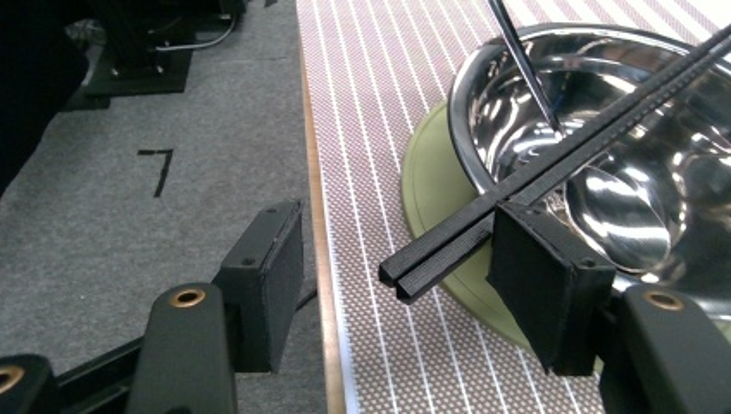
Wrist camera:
(1) Is it the surface at (243,83) or the steel bowl located at (654,147) that's farther from the camera?
A: the surface at (243,83) B: the steel bowl located at (654,147)
Solution: A
(2) Compute the depth of the green coaster located at (426,181) in camera coordinates.
A: 18 cm B: 30 cm
Solution: A
(3) What distance separates the green coaster located at (426,181) from the steel bowl located at (654,147)?
A: 11 cm B: 5 cm
Solution: A
(4) please estimate depth for the surface at (147,157)
A: 445 cm B: 217 cm C: 106 cm
Solution: C
(5) Now find how far the surface at (147,157) is from the surface at (118,263).
A: 46 cm B: 32 cm
Solution: B
